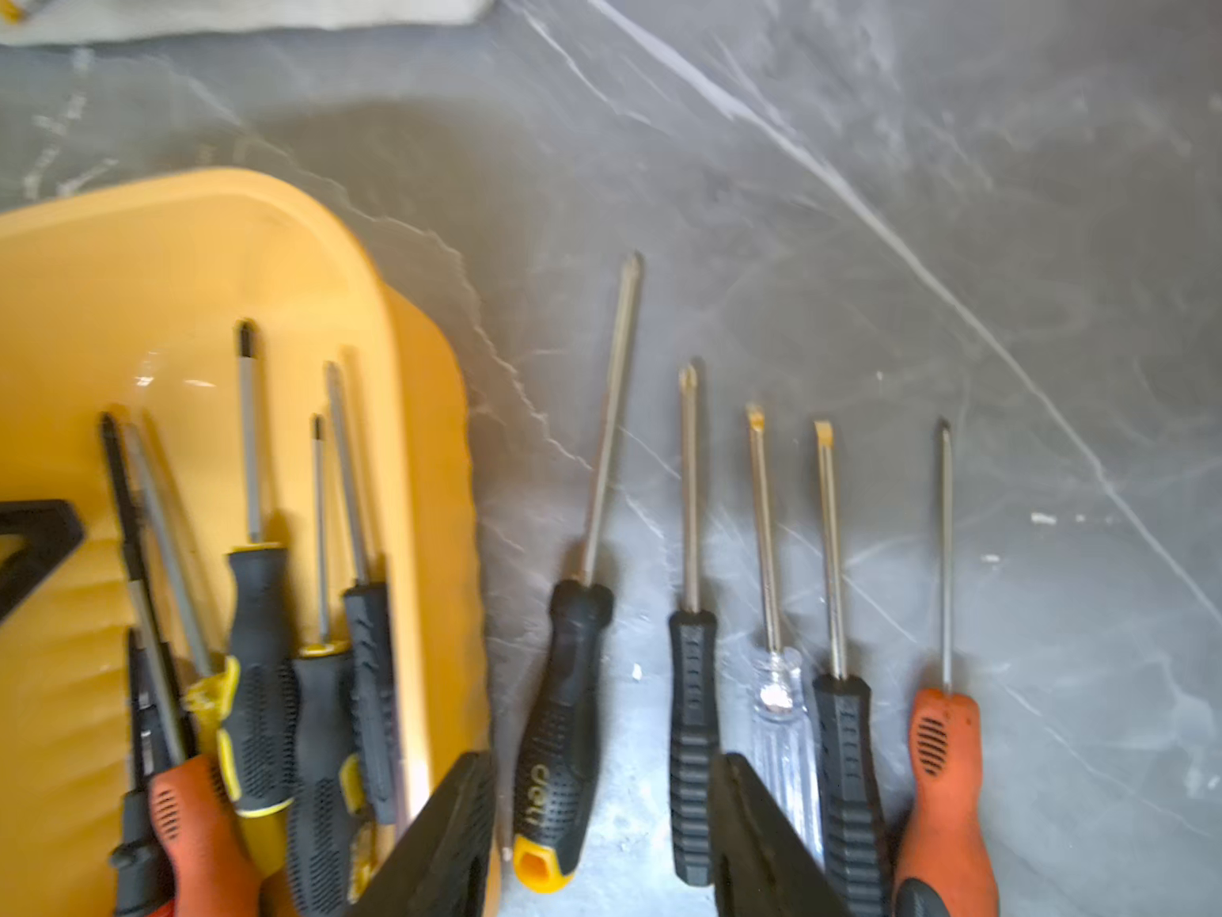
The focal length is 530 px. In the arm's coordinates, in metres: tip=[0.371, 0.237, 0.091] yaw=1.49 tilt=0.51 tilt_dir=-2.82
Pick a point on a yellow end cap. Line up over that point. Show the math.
Yellow end cap: pixel (542, 867)
Where the gripper would land: (638, 642)
Error right in the image ≈ -0.025 m
Error up in the image ≈ -0.058 m
Image right, in the arm's axes = (cos(yaw), sin(yaw)) = (cos(1.49), sin(1.49)) = (0.081, 0.997)
Image up, in the arm's axes = (-sin(yaw), cos(yaw)) = (-0.997, 0.081)
Move = error right × image right + error up × image up = -0.025 × (0.081, 0.997) + (-0.058) × (-0.997, 0.081) = (0.056, -0.030) m
Target = tip + move = (0.371, 0.237) + (0.056, -0.030) = (0.427, 0.207) m
Distance to move = √(0.056² + (-0.030)²) = 0.064 m
Already lined up (within 0.02 m)? 0.064 ≥ 0.02, so no
